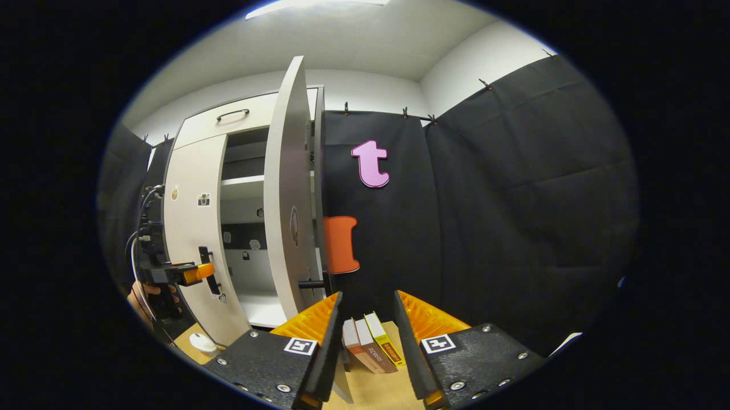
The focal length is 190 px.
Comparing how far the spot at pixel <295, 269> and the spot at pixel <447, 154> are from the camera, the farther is the spot at pixel <447, 154>.
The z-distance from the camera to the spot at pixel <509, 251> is fifty-seven centimetres.
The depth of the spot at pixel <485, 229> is seventy centimetres.
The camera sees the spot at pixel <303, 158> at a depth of thirty-two centimetres.
